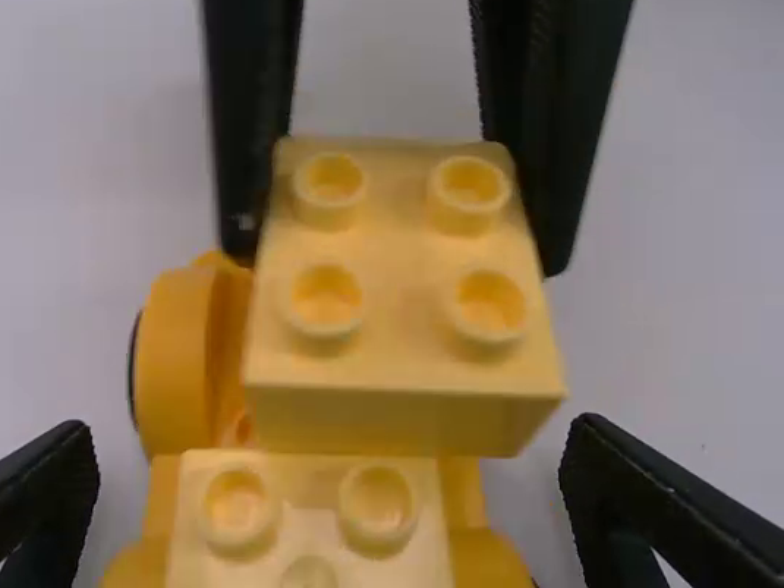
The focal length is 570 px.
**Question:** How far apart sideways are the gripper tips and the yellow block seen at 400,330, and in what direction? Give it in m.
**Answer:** 0.007 m to the right

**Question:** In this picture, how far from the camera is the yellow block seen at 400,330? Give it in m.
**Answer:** 0.061 m

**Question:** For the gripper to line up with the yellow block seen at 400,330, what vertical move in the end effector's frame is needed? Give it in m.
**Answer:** 0.037 m up

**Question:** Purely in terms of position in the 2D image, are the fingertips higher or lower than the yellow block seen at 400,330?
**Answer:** lower

